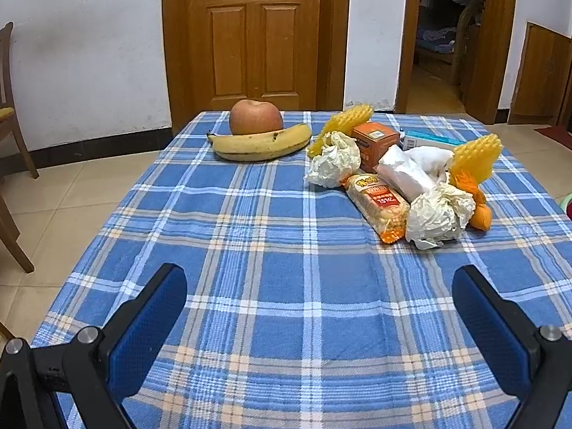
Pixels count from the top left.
Told to pick the object farther left in the photo, which should the robot choose: the apple or the white packet at (403, 170)? Return JSON. -> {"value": "the apple"}
If this photo were cropped to just its right half, would most of the orange snack wrapper survive the crop? Return JSON. -> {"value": "yes"}
Suppose the orange snack wrapper stays put and the banana gets nudged away from it. Seen from the camera, does the banana slide right or left? Return JSON. -> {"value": "left"}
Cutting the photo along a vertical line between the white packet at (403, 170) and the banana, which half, right or left, would the white packet at (403, 170) end up in? Return JSON. -> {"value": "right"}
